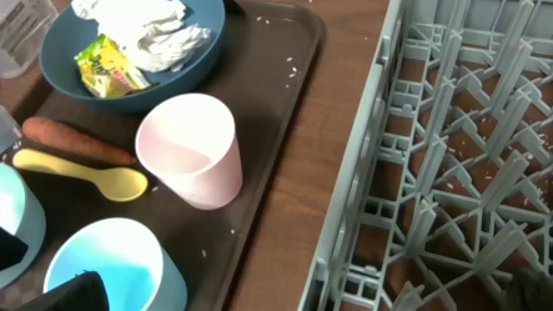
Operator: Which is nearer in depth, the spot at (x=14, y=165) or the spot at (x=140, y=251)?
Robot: The spot at (x=140, y=251)
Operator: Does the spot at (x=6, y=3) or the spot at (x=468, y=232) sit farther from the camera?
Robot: The spot at (x=6, y=3)
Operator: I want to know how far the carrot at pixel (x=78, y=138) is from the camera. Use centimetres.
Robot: 40.6 cm
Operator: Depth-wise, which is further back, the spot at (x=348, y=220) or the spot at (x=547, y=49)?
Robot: The spot at (x=547, y=49)
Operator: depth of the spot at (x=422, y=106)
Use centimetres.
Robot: 37.9 cm
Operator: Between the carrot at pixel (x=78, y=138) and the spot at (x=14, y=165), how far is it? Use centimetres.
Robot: 7.9 cm
